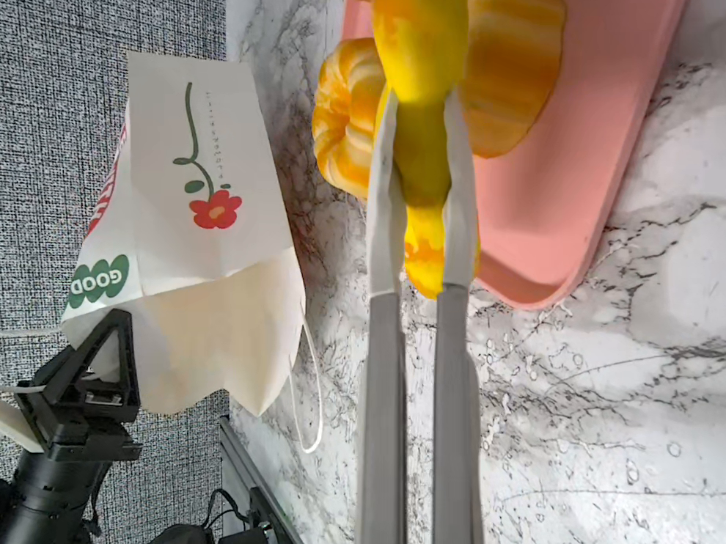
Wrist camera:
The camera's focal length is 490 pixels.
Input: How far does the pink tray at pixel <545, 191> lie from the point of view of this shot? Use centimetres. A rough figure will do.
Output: I'd say 23 centimetres.
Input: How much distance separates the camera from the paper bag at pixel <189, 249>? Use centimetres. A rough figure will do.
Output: Roughly 36 centimetres from the viewpoint.
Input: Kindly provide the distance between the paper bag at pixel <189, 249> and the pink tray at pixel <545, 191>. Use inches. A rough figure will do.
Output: 10 inches
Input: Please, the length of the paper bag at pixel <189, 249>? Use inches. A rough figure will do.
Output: 12 inches, roughly.
